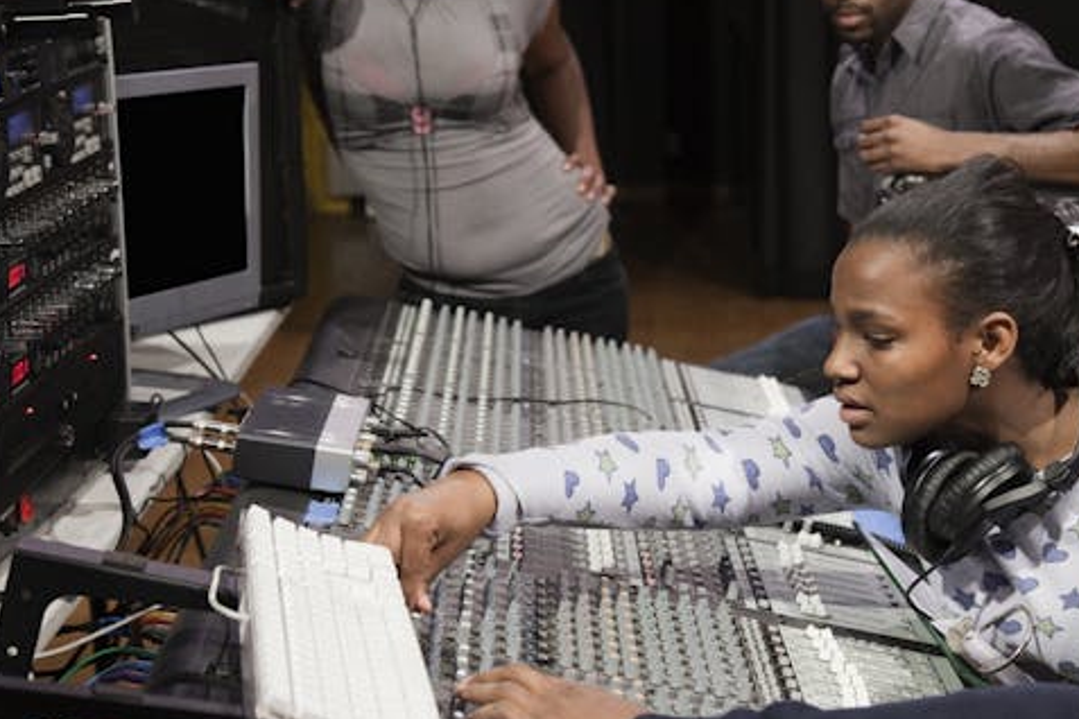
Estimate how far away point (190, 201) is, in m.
2.209
